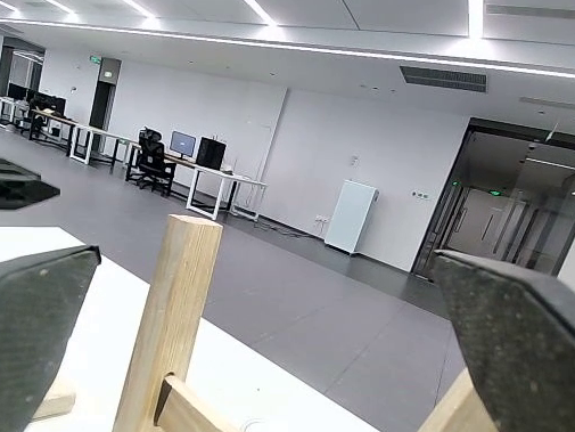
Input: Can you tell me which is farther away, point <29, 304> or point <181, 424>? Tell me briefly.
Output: Looks like point <181, 424>.
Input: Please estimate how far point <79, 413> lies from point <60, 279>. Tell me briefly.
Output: Somewhere around 319 mm.
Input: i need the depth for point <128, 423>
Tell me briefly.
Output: Somewhere near 190 mm.
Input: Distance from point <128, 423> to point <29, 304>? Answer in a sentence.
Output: It's about 170 mm.
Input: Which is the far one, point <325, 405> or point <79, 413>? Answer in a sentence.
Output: It would be point <325, 405>.
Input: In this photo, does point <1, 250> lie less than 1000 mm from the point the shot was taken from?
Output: yes
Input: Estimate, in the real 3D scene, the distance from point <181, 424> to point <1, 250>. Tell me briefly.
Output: About 588 mm, straight-line.
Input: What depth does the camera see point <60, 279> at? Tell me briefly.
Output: 74 mm.
